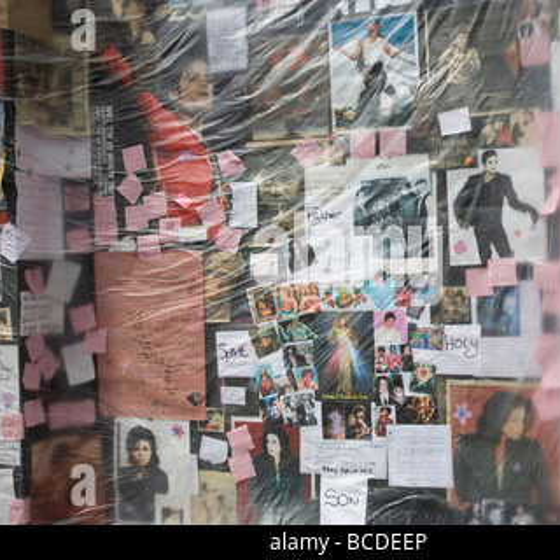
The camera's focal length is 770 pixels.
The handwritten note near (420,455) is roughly 0.2 meters across.
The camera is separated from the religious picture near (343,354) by 2.2 meters.
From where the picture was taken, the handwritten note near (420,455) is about 2.1 meters away.
